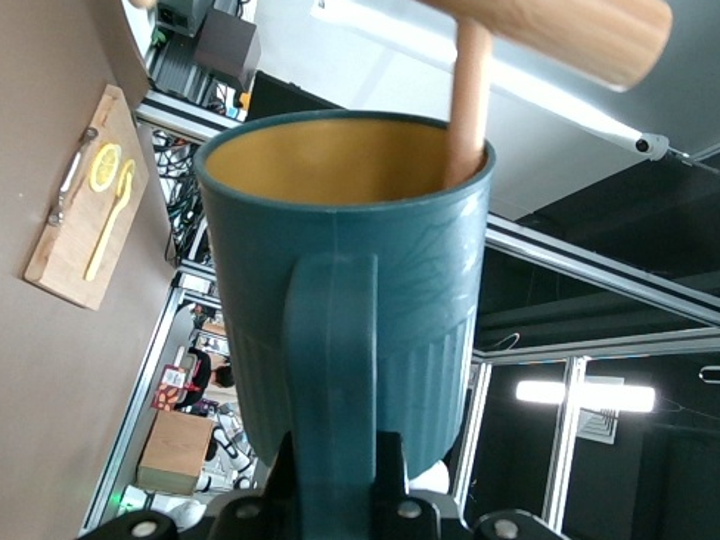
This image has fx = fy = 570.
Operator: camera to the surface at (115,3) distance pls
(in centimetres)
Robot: About 59.9 centimetres from the camera.
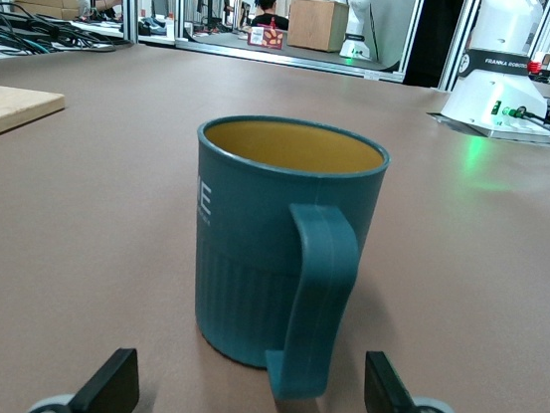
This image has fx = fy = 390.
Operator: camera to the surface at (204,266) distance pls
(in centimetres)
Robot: About 16.4 centimetres from the camera.
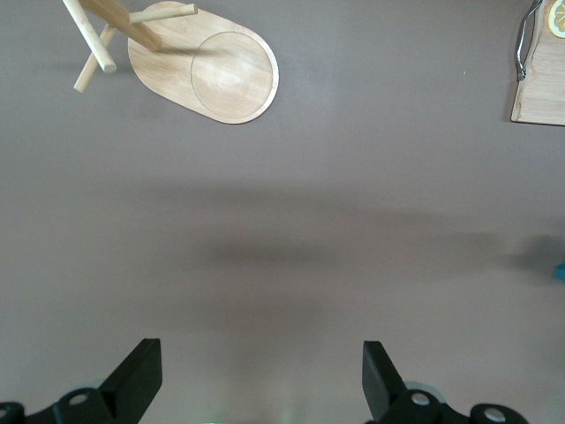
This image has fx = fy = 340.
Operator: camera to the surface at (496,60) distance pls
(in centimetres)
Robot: About 51.5 centimetres from the camera.
